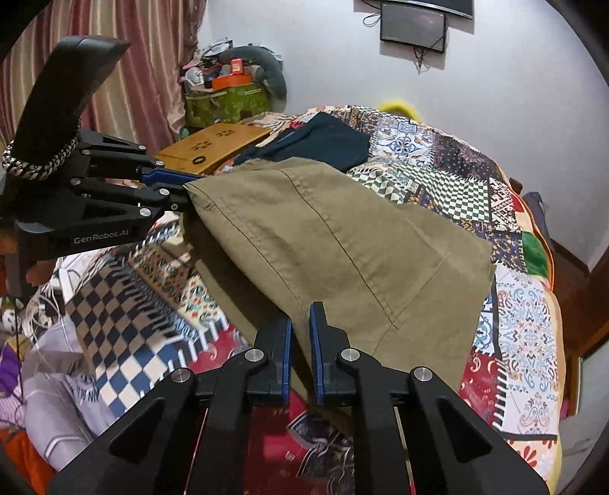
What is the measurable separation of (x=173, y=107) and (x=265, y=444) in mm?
2091

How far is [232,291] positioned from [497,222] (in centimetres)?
53.1

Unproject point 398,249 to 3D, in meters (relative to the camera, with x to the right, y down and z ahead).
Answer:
(0.086, -0.002, 0.189)

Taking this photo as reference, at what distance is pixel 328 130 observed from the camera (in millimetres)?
586

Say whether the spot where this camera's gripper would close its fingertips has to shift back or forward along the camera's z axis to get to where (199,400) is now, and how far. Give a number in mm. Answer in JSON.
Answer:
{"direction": "back", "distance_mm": 68}

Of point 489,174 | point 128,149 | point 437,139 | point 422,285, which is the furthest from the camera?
point 437,139

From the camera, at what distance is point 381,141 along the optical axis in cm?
66.6

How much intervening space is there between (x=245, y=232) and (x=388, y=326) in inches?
4.57

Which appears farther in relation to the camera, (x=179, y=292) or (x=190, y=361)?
(x=179, y=292)

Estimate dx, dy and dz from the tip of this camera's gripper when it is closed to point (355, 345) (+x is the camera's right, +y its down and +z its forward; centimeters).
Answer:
(3.4, 2.1, 0.4)

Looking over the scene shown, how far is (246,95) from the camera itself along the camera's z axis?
1.377 m

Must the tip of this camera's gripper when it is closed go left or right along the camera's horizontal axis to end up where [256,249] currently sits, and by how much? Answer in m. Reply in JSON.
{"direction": "left", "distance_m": 0.026}

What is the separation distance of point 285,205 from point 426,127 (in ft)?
2.722

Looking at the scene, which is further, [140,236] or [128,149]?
[128,149]

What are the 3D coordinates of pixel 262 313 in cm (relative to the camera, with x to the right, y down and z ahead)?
(-2.2, 3.8, 14.3)

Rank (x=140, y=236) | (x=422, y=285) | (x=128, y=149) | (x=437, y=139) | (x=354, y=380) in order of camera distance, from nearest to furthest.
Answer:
(x=354, y=380), (x=140, y=236), (x=128, y=149), (x=422, y=285), (x=437, y=139)

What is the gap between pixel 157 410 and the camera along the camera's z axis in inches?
1.93

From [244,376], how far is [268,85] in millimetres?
1908

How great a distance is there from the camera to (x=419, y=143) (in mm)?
623

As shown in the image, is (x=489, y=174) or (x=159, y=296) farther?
(x=489, y=174)

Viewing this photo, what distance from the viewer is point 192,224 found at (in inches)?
7.98

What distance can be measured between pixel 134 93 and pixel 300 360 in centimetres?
191.3

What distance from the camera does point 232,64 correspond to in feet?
3.954

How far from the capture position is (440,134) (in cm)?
64.3

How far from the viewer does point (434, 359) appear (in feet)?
0.494

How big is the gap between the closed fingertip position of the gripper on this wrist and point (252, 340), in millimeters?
35

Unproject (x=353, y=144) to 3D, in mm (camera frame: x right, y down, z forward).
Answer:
(145, -285, 566)
